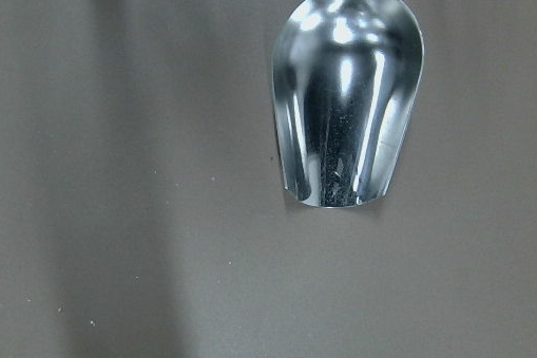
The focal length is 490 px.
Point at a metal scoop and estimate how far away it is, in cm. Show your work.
Location: (348, 52)
Edge pixels: (273, 76), (419, 76)
Span in pixels = 419 - 273 = 146 px
True span ~ 9.2 cm
Distance = focal length * true span / span in pixels = 490 * 9.2 / 146 = 30.9 cm
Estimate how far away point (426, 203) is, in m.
0.35
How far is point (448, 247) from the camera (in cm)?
35.0
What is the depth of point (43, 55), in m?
0.36
